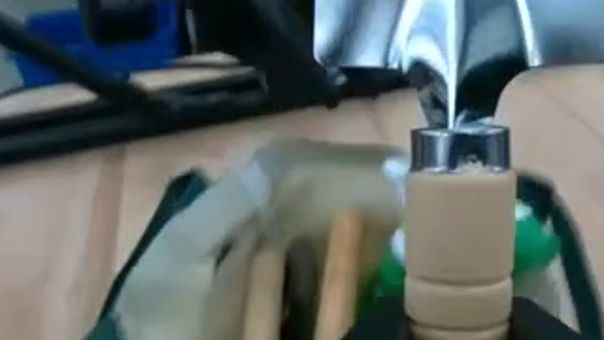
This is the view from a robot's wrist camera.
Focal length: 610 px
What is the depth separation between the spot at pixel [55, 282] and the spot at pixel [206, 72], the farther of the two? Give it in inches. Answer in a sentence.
Measured from the camera, the spot at pixel [206, 72] sits behind the spot at pixel [55, 282] by 10.0 inches.

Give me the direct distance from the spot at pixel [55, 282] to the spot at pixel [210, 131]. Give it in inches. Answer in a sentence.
Measured in 3D, the distance from the spot at pixel [55, 282] to the spot at pixel [210, 131] is 8.6 inches.

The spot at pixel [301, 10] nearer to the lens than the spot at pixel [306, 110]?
yes

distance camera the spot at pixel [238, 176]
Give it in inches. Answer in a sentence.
From the lens, the spot at pixel [238, 176] is about 12.0 inches away.

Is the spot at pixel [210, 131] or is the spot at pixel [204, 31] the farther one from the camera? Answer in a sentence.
Ranking the spot at pixel [210, 131] and the spot at pixel [204, 31] by depth, the farther comes out as the spot at pixel [210, 131].

